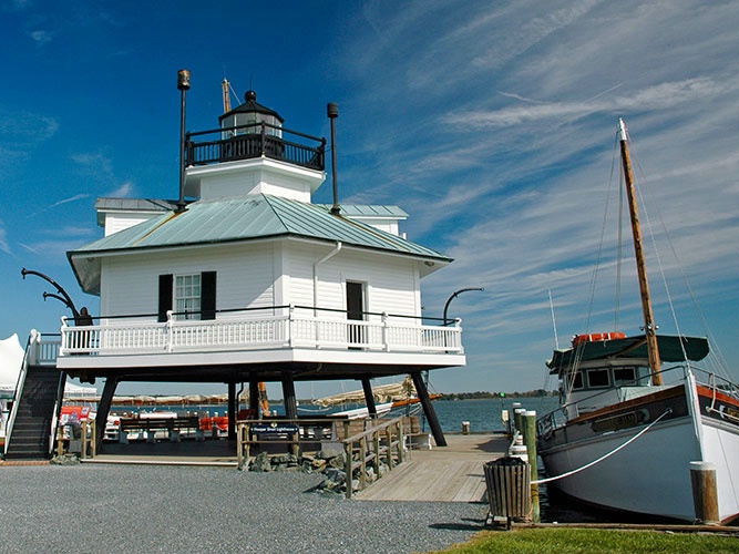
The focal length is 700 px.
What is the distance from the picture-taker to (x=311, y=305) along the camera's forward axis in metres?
20.3

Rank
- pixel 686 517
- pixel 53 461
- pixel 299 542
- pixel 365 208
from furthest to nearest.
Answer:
pixel 365 208
pixel 53 461
pixel 686 517
pixel 299 542

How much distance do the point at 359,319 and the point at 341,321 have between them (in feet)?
9.14

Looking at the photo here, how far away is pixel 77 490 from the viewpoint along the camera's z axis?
1439 cm

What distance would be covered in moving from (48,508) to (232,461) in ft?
20.8

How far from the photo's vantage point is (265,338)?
59.6ft

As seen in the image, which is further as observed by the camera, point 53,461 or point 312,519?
point 53,461

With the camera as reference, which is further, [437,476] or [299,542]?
[437,476]

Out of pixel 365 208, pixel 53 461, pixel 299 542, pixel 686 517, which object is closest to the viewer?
pixel 299 542

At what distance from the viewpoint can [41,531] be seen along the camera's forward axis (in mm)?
10394

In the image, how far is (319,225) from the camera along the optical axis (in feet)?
70.3

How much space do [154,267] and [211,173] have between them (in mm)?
4701

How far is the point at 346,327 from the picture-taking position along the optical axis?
19.5 metres

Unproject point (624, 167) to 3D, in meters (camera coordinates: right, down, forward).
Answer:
(7.35, -3.15, 20.24)

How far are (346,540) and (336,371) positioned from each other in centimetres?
1278

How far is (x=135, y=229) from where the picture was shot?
22462mm

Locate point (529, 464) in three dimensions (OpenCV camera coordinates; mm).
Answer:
(2458, 2895, 10815)

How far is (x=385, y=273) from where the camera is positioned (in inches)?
874

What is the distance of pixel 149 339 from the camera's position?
19120mm

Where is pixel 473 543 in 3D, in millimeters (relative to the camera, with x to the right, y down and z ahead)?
(1356, 3472, 9142)

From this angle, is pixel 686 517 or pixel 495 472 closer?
pixel 495 472

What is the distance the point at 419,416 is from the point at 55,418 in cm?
1239

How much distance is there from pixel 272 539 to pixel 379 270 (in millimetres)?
13075
